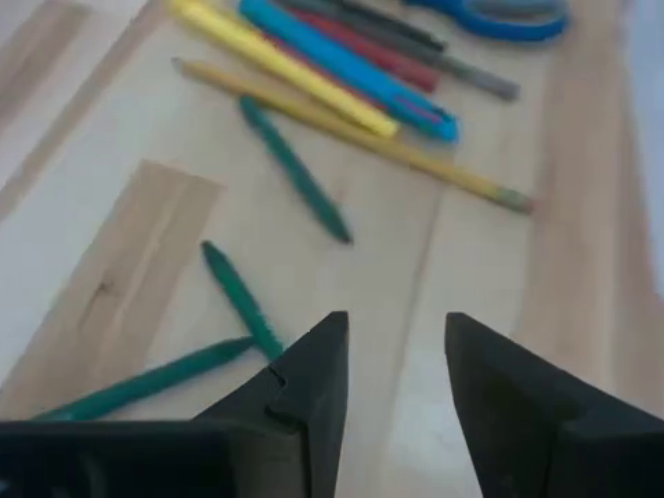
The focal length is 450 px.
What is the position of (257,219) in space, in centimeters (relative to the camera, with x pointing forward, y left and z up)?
(19.6, 3.2, 1.3)

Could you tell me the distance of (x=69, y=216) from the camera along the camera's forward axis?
188 mm

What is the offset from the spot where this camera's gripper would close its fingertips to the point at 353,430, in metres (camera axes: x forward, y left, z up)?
(0.056, 0.008, -0.047)

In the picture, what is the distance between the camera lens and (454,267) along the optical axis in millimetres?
196

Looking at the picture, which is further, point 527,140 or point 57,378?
point 527,140

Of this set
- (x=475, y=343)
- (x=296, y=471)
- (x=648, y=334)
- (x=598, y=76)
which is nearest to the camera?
(x=296, y=471)

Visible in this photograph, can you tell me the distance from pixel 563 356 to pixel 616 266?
0.057m

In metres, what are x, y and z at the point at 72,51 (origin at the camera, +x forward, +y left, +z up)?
(0.223, 0.125, 0.095)

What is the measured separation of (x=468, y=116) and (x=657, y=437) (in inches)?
8.56

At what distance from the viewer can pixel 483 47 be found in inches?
10.20

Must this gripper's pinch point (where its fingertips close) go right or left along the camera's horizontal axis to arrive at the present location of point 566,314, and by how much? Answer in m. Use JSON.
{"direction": "right", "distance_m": 0.088}

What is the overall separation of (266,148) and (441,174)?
0.084m

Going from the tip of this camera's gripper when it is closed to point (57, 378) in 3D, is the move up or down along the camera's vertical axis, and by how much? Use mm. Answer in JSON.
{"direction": "down", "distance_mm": 26}

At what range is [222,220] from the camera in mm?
194

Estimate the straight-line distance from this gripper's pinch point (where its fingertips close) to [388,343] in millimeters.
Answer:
74

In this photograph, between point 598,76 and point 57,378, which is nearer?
point 57,378

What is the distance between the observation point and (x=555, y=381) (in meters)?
0.068

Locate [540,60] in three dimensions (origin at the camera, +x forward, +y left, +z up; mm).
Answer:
(260, -124, 112)

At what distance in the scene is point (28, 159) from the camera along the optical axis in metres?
0.196

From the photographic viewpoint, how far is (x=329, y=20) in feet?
0.808

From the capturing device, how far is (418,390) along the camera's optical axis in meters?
0.172

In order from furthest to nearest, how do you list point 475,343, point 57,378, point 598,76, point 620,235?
point 598,76 → point 620,235 → point 57,378 → point 475,343

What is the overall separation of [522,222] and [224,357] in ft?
0.484

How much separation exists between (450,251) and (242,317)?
94mm

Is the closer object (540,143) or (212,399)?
(212,399)

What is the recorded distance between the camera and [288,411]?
6.0 cm

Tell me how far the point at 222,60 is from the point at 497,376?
21.4cm
